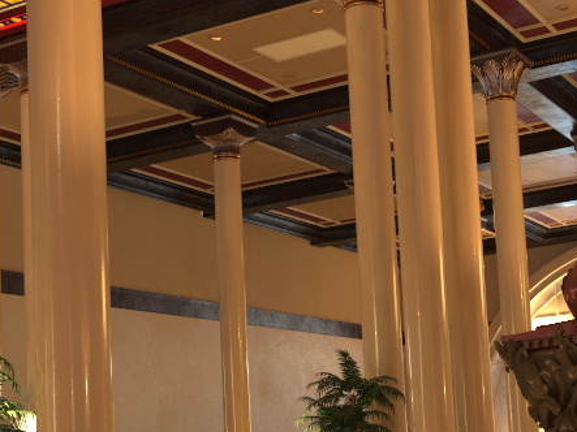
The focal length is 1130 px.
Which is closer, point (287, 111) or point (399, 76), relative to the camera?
point (399, 76)

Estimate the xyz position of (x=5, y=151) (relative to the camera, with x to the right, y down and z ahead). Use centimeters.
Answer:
(-405, -89, 1731)

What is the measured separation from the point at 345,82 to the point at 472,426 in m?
6.96

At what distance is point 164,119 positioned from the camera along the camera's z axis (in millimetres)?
16485

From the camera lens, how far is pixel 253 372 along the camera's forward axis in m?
21.8

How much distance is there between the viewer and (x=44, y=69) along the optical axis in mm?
5649

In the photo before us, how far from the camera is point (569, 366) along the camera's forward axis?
7.02 ft

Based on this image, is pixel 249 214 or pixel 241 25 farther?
pixel 249 214

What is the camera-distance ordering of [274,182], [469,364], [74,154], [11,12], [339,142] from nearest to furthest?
1. [74,154]
2. [469,364]
3. [11,12]
4. [339,142]
5. [274,182]

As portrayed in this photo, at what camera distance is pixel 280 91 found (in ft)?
50.9

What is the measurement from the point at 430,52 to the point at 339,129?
26.1ft

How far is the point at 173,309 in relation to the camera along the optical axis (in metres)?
20.1

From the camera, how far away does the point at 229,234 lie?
1515 centimetres

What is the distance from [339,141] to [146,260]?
4.23 m

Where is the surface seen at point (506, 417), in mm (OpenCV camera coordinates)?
(5176, 4712, 25915)

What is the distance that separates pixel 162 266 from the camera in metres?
20.0

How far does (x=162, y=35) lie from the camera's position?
12642 mm

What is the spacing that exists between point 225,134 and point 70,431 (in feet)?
33.8

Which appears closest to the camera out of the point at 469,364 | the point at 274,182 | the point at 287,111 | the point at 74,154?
the point at 74,154

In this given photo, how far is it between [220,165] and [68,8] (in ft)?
31.7

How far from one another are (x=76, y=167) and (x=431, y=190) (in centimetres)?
403

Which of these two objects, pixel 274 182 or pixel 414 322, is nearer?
pixel 414 322

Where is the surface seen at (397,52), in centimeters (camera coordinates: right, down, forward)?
(88, -130, 923)
